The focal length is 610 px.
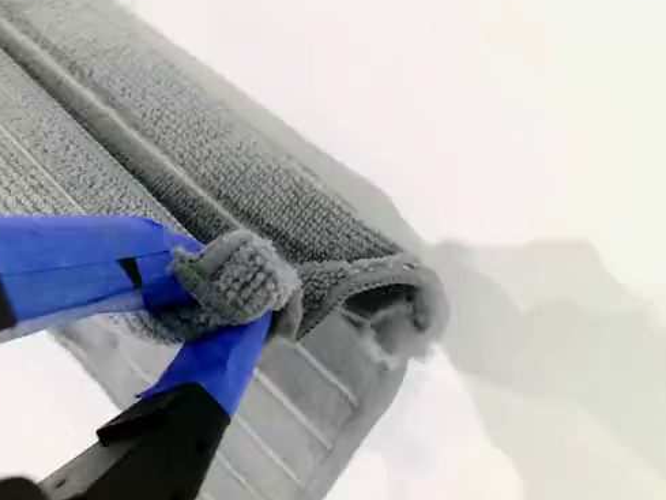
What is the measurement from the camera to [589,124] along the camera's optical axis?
16.0 cm

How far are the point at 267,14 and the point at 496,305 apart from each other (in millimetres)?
116

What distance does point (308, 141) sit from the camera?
7.86 inches

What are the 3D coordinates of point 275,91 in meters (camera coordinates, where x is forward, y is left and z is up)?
(0.200, 0.019, 0.052)

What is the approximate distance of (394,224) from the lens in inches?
7.59

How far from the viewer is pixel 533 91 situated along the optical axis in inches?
6.46

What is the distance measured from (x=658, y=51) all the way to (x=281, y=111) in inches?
4.24

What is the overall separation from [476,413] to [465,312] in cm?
3.3

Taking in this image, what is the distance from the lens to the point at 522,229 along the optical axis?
17.4 cm

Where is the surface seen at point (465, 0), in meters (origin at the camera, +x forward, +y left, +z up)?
(0.167, -0.036, 0.067)

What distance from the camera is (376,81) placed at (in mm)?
184

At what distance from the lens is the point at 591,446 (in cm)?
18.0

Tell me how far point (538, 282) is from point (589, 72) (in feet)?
0.188

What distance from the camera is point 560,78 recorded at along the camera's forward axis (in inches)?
6.31

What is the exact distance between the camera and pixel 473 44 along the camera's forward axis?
16.9cm

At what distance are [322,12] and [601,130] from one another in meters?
0.088

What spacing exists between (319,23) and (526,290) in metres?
0.101

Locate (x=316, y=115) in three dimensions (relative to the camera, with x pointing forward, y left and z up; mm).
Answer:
(195, 5, 43)
